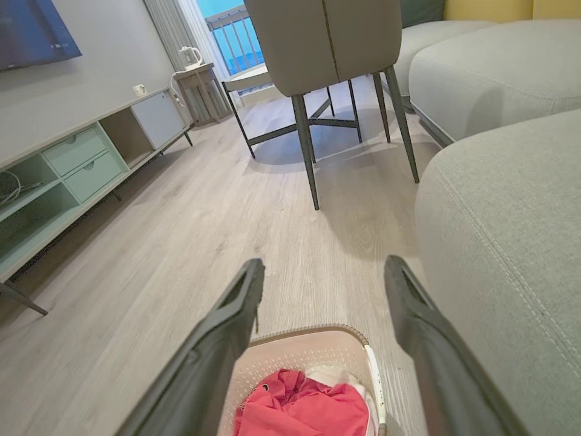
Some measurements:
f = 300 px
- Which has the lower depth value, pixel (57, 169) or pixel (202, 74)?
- Pixel (57, 169).
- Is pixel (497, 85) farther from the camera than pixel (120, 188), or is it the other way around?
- Pixel (120, 188).
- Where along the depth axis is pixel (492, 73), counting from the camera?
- 73 centimetres.
